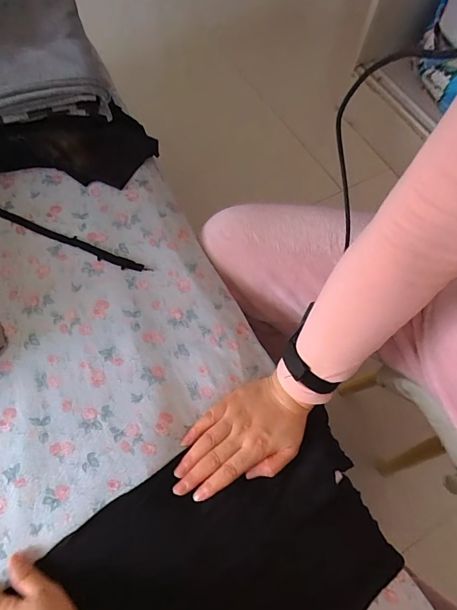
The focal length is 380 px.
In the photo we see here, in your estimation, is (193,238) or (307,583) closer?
(307,583)

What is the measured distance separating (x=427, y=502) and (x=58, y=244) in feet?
2.81

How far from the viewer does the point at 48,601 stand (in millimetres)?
295

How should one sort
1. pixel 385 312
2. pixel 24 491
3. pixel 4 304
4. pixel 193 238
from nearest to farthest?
pixel 385 312 → pixel 24 491 → pixel 4 304 → pixel 193 238

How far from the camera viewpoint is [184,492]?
376mm

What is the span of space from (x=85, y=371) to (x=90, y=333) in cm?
4.6

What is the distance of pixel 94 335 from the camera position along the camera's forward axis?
1.411ft

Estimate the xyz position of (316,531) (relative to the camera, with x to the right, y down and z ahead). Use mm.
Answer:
(89, 232, 372)

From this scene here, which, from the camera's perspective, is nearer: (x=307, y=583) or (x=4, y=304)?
(x=307, y=583)

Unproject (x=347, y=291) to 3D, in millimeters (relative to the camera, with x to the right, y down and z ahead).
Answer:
(97, -9, 318)

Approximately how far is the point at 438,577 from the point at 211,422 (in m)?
0.64

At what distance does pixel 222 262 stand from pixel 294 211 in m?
0.12

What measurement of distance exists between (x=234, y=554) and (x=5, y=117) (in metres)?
0.56

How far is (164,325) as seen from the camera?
0.45 meters

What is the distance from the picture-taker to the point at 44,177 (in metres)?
0.52

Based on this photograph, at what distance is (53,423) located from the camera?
1.269 ft

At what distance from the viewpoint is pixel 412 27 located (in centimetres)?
113.4

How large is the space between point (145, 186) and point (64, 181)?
0.11 metres

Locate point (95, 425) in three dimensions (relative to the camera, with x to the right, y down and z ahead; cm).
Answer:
(-14.4, 13.1, 39.0)

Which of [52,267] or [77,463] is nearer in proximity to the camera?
[77,463]

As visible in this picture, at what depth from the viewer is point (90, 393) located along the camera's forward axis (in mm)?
402

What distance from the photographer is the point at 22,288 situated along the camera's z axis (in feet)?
1.46

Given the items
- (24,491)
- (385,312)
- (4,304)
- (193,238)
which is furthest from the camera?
(193,238)
